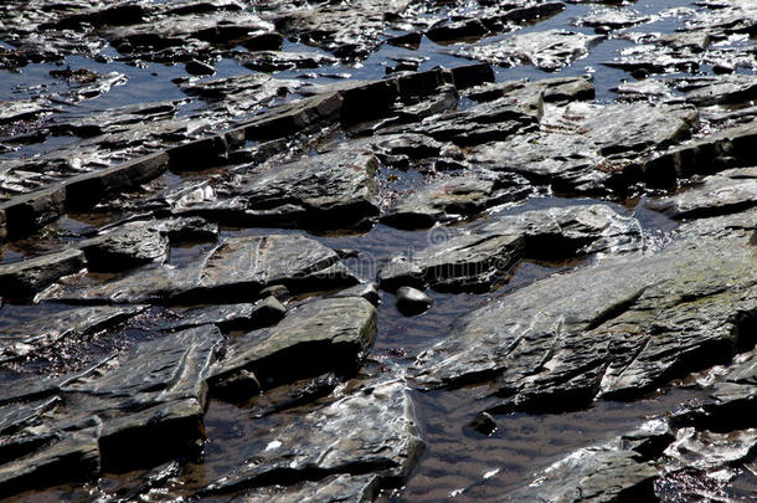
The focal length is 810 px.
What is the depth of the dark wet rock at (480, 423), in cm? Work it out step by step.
Opposite edges: (473, 417), (495, 430)
True span ≈ 21.7 cm
Apparent span = √((495 − 473)² + (430 − 417)²) = 26 px
Depth = focal length × true span ÷ apparent span = 810 × 21.7 ÷ 26 = 676.0 cm
